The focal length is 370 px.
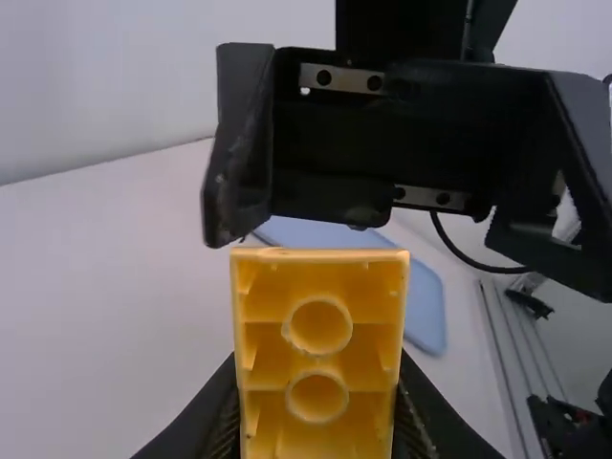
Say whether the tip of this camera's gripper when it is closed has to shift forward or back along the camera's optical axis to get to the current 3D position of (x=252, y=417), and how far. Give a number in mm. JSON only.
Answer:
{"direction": "back", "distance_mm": 18}

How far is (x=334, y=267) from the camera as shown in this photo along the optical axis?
7.4 cm

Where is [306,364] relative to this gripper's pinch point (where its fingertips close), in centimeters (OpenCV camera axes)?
(-0.2, -0.8, -1.9)

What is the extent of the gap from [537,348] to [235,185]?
0.79 m

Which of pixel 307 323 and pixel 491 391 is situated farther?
pixel 491 391

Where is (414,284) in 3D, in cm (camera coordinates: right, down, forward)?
(18.9, 9.7, 70.6)

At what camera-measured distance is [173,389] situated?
0.31 metres

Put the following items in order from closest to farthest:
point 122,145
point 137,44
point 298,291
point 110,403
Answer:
point 298,291 < point 110,403 < point 137,44 < point 122,145

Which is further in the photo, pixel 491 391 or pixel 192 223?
pixel 491 391

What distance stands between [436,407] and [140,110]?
58.8 centimetres

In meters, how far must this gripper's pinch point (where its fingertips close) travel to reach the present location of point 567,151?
0.09

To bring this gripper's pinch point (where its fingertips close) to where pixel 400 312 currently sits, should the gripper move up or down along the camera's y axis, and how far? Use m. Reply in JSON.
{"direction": "up", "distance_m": 0.018}

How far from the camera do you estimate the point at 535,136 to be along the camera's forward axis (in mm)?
125

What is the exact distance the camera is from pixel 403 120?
141 mm

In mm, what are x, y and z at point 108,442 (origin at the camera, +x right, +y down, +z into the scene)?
(-144, 147, 259)

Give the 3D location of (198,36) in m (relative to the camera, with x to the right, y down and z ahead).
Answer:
(-0.174, -0.295, 0.557)

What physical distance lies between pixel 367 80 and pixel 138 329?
12.05 inches

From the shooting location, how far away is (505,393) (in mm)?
566

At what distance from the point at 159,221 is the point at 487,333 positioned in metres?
0.62

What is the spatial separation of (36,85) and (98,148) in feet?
0.45

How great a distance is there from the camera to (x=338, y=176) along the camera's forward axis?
0.15 m

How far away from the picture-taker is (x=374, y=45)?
14.3cm

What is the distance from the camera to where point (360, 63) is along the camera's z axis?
144 millimetres

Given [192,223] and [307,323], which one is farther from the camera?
[192,223]

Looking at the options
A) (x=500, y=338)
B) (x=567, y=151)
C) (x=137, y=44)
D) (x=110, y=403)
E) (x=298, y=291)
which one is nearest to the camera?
(x=298, y=291)

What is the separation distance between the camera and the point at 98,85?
0.45m

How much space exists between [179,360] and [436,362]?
37.9 cm
